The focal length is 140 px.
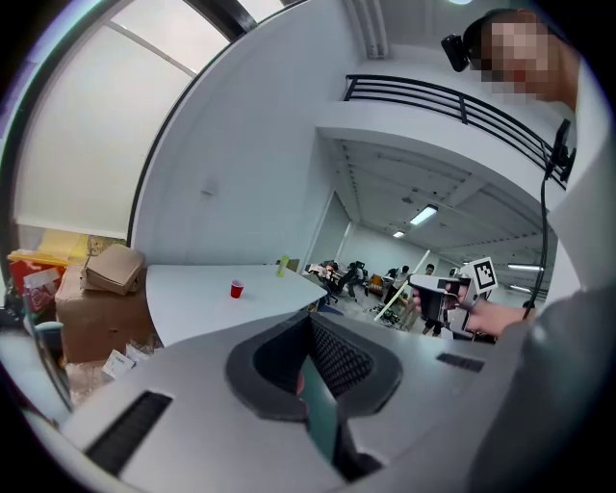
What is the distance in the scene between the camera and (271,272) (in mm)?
1201

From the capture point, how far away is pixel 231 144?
0.758m

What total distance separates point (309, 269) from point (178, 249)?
10.135 ft

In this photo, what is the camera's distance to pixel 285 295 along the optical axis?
2.927ft

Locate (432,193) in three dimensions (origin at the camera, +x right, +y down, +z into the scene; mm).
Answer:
(2116, -898, 1957)

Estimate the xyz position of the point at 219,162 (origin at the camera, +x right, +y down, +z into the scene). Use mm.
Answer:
(-551, -520, 751)

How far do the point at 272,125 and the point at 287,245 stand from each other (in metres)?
1.315

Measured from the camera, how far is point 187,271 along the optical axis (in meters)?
0.659

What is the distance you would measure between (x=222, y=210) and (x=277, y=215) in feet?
2.027

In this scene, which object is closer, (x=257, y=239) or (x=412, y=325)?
(x=257, y=239)

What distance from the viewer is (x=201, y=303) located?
506 millimetres

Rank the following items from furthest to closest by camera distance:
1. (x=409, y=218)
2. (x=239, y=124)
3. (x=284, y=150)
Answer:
(x=409, y=218) > (x=284, y=150) > (x=239, y=124)

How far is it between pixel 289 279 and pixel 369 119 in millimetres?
1740

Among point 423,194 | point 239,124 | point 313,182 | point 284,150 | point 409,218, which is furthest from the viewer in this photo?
point 409,218

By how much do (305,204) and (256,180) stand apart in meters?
0.897

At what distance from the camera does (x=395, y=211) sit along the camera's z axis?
11.393 feet

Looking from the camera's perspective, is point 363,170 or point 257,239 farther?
point 363,170

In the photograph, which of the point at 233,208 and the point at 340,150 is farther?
the point at 340,150

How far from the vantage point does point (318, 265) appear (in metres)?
4.215

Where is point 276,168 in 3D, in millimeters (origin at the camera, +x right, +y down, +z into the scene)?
(-283, -683, 1191)

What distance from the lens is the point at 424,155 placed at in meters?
1.323

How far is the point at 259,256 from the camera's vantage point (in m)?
1.457

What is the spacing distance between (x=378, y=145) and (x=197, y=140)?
6.514 feet
